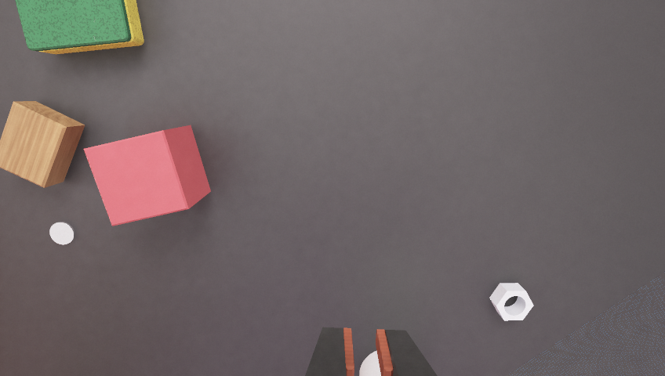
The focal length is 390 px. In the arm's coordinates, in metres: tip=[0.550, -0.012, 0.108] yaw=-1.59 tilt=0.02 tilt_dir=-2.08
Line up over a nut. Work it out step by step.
Nut: at (515, 308)
Going straight down, the gripper lands at: (338, 176)
Error right in the image ≈ 0.148 m
Error up in the image ≈ -0.102 m
Image right, in the arm's axes = (cos(yaw), sin(yaw)) = (cos(-1.59), sin(-1.59)) = (-0.019, -1.000)
Image up, in the arm's axes = (-sin(yaw), cos(yaw)) = (1.000, -0.019)
Move = error right * image right + error up * image up = 0.148 * (-0.019, -1.000) + (-0.102) * (1.000, -0.019) = (-0.105, -0.146) m
Goal = tip + move = (0.550, -0.012) + (-0.105, -0.146) = (0.445, -0.158) m
Distance to move = sqrt((-0.105)^2 + (-0.146)^2) = 0.180 m
Lined up before the move (within 0.02 m)? 0.180 >= 0.02, so no
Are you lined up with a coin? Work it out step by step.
Coin: at (62, 233)
Going straight down, the gripper lands at: (338, 176)
Error right in the image ≈ -0.211 m
Error up in the image ≈ -0.052 m
Image right, in the arm's axes = (cos(yaw), sin(yaw)) = (cos(-1.59), sin(-1.59)) = (-0.019, -1.000)
Image up, in the arm's axes = (-sin(yaw), cos(yaw)) = (1.000, -0.019)
Move = error right * image right + error up * image up = -0.211 * (-0.019, -1.000) + (-0.052) * (1.000, -0.019) = (-0.048, 0.212) m
Goal = tip + move = (0.550, -0.012) + (-0.048, 0.212) = (0.502, 0.200) m
Distance to move = sqrt((-0.048)^2 + 0.212^2) = 0.217 m
Lined up (within 0.02 m)? 0.217 >= 0.02, so no
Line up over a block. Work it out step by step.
Block: at (149, 175)
Going straight down, the gripper lands at: (338, 176)
Error right in the image ≈ -0.119 m
Error up in the image ≈ 0.007 m
Image right, in the arm's axes = (cos(yaw), sin(yaw)) = (cos(-1.59), sin(-1.59)) = (-0.019, -1.000)
Image up, in the arm's axes = (-sin(yaw), cos(yaw)) = (1.000, -0.019)
Move = error right * image right + error up * image up = -0.119 * (-0.019, -1.000) + 0.007 * (1.000, -0.019) = (0.009, 0.119) m
Goal = tip + move = (0.550, -0.012) + (0.009, 0.119) = (0.559, 0.107) m
Distance to move = sqrt(0.009^2 + 0.119^2) = 0.119 m
Lined up before the move (within 0.02 m)? 0.119 >= 0.02, so no
